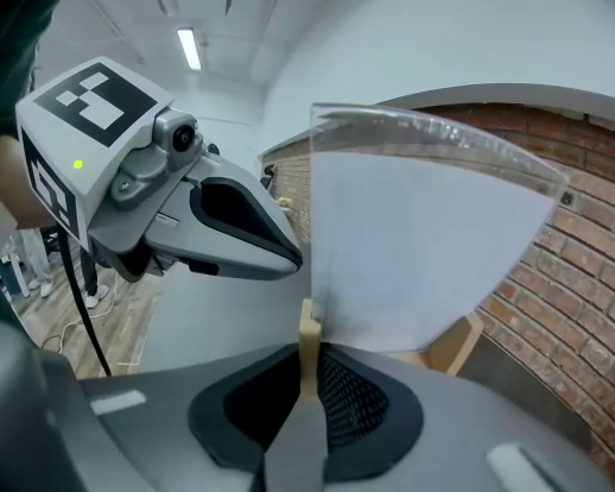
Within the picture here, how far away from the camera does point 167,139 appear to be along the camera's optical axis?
0.086 meters

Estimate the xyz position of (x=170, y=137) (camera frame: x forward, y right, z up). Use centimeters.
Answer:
(8.7, -8.4, 6.7)

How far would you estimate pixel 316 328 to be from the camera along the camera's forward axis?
0.097 metres

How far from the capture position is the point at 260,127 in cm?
345.7

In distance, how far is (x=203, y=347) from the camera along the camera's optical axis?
26.3 centimetres

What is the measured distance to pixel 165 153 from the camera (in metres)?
0.091

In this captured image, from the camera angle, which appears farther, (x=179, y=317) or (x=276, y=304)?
(x=276, y=304)

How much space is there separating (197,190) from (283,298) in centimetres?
37.1

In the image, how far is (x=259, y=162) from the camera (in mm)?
3749

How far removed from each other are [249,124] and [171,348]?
443.6 cm

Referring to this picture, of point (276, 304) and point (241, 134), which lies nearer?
point (276, 304)

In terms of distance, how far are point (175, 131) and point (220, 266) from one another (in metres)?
0.092

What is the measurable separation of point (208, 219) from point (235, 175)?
0.047m

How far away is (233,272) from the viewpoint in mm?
124

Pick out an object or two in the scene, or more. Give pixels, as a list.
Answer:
- clear panel (411, 244)

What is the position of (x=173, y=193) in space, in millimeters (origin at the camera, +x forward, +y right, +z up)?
(102, -88, 36)

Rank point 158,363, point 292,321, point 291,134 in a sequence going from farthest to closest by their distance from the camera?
point 291,134 > point 292,321 > point 158,363

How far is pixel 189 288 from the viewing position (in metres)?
0.394
